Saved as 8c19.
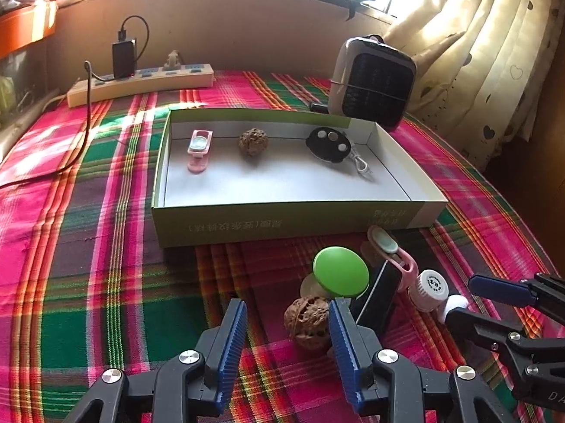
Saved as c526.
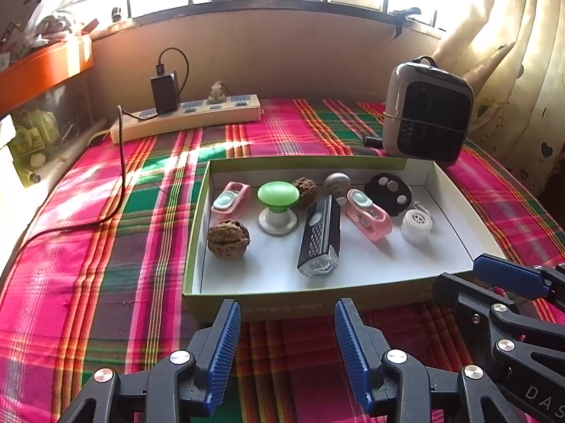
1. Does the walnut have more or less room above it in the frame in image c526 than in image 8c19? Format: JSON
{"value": "more"}
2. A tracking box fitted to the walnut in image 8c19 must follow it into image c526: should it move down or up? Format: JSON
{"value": "down"}
